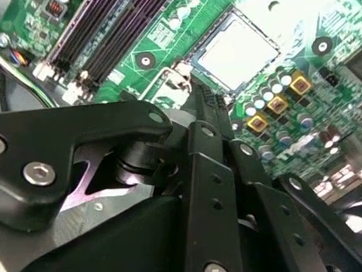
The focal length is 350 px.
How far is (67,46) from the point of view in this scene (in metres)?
0.201

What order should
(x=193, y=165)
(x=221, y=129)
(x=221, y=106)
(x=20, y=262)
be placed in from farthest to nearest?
(x=221, y=106), (x=221, y=129), (x=193, y=165), (x=20, y=262)

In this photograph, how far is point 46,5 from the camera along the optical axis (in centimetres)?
18.6

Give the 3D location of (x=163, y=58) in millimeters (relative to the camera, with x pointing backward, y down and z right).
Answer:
(-212, -47, -10)

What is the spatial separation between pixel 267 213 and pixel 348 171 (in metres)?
0.191

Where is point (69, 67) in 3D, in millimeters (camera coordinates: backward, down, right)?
(-206, -41, -67)

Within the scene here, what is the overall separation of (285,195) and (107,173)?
0.055 m

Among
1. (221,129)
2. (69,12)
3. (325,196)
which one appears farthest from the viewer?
(325,196)

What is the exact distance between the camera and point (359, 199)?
0.674ft

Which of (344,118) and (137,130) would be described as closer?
(137,130)

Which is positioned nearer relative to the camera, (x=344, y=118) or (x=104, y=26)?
(x=104, y=26)

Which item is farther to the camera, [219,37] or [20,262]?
[219,37]

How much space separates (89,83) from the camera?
211 millimetres

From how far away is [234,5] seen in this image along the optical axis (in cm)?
19.1

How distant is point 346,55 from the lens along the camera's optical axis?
0.688ft

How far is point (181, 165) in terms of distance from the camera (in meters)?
0.105

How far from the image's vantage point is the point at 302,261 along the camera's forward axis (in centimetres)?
7.8

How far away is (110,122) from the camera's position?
100 millimetres

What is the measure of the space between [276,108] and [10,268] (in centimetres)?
18.9

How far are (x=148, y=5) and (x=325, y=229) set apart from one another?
5.60 inches

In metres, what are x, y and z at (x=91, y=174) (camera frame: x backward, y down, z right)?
(-0.102, 0.011, -0.026)

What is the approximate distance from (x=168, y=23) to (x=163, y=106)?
58 mm
